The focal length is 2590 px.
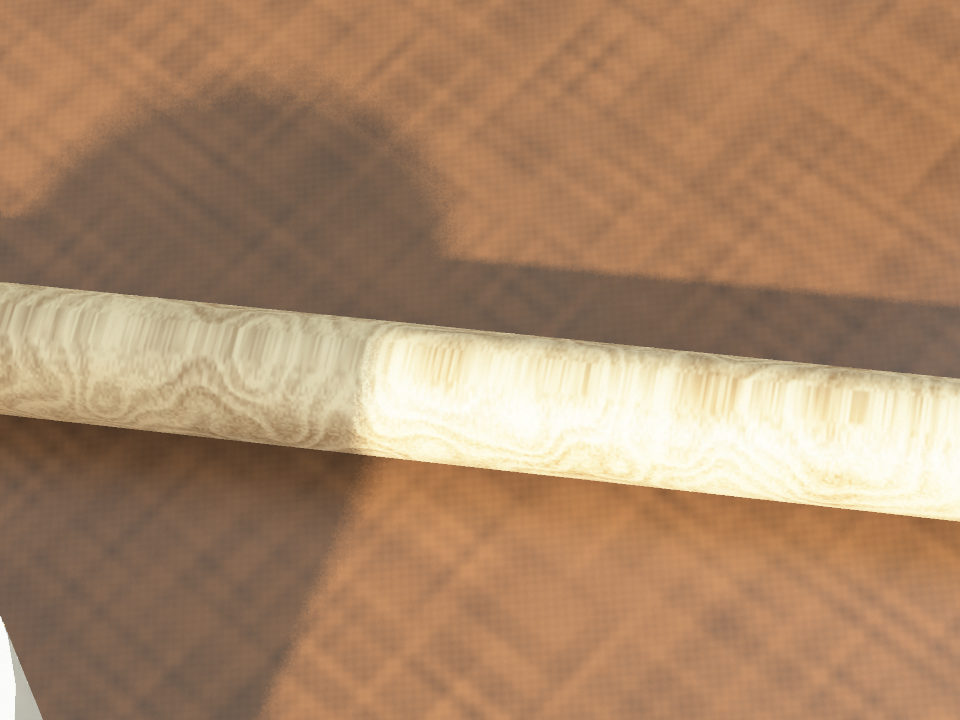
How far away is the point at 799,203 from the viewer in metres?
0.501

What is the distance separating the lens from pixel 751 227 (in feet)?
1.638

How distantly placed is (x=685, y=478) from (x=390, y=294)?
0.254 feet

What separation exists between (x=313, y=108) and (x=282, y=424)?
84 millimetres

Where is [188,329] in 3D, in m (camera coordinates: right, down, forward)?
(-0.053, -0.006, 0.474)

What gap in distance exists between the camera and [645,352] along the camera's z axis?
1.515 feet

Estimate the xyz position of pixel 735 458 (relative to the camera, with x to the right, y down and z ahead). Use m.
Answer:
(0.045, 0.017, 0.452)

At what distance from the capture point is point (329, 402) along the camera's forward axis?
466 millimetres

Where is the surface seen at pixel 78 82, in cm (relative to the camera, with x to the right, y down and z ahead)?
(-8.3, -5.8, 53.8)

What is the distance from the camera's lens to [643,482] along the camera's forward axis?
18.23 inches

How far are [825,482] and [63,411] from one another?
0.142m

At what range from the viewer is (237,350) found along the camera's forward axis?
0.470m

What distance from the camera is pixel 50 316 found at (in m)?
0.479

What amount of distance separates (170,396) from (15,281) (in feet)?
0.195

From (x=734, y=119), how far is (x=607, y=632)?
0.369ft

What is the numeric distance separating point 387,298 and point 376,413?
0.140ft

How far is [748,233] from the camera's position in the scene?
0.499 metres

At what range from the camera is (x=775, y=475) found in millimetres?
452
